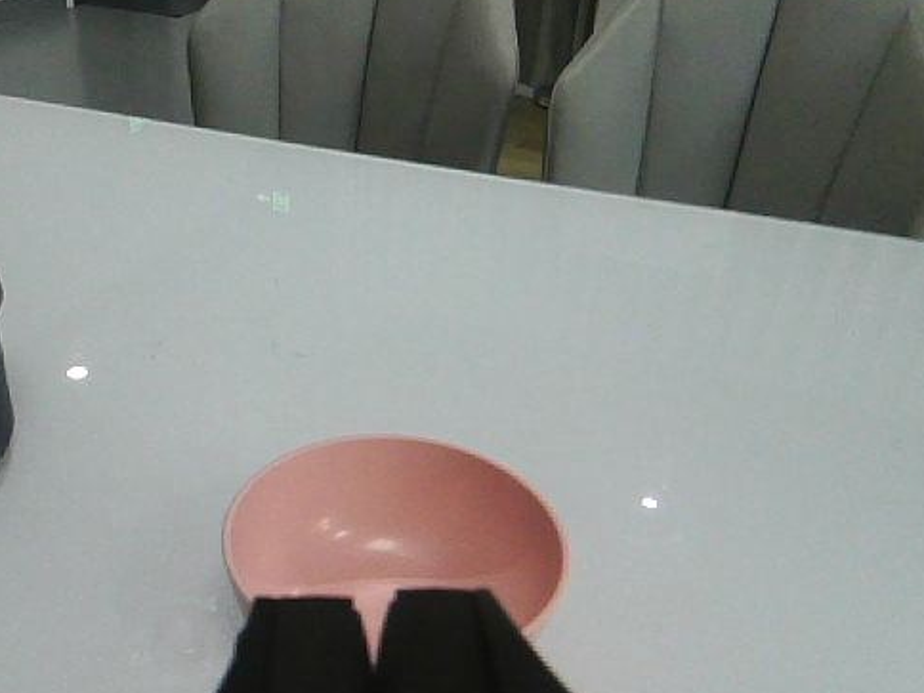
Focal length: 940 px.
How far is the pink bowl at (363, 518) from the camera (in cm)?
37.2
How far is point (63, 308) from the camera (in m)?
0.64
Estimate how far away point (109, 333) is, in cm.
61.1
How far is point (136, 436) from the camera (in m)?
0.52
